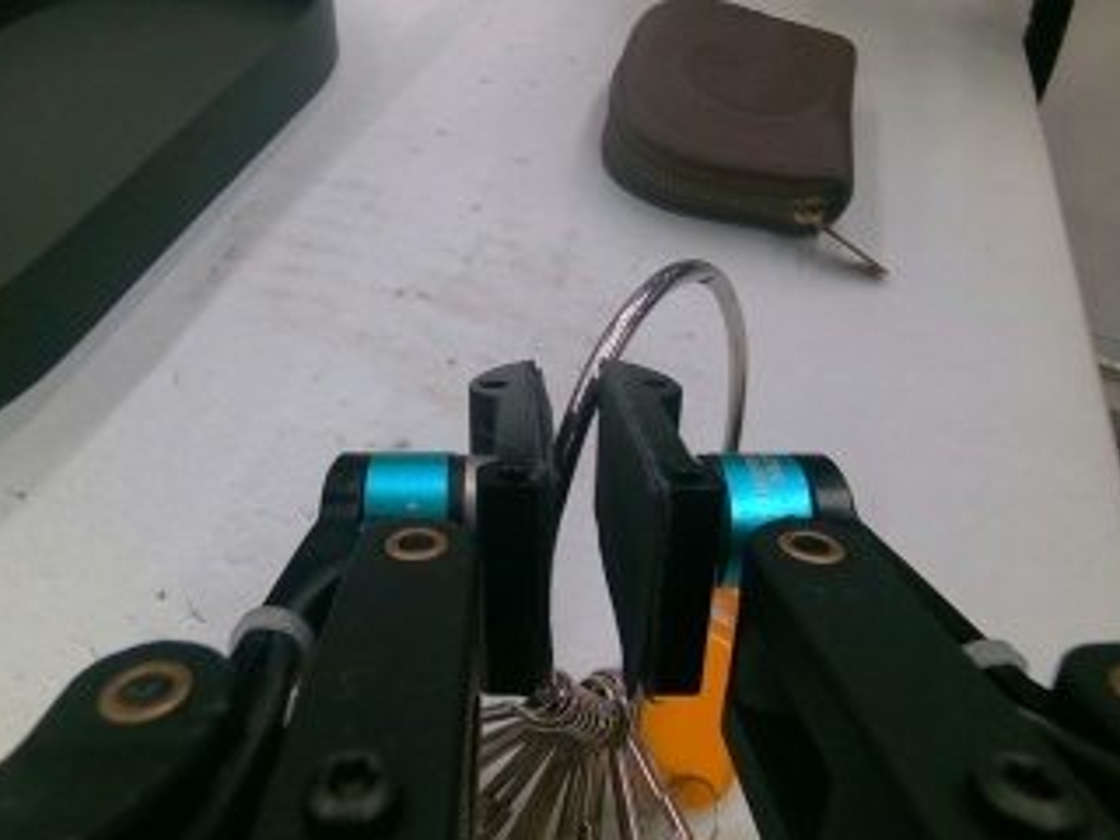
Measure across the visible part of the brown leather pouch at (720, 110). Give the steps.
True span ≈ 8.0 cm
Edge pixels: (610, 89), (847, 136)
Span in pixels = sqrt((847 - 610)^2 + (136 - 89)^2) = 242 px
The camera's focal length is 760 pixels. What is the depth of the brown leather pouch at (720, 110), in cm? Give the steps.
Distance = focal length * true span / span in pixels = 760 * 8.0 / 242 = 25.1 cm
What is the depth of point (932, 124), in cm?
31.5
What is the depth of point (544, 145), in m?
0.28
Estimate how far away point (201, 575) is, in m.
0.17
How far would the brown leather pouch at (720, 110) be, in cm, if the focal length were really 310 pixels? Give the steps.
Distance = focal length * true span / span in pixels = 310 * 8.0 / 242 = 10.2 cm
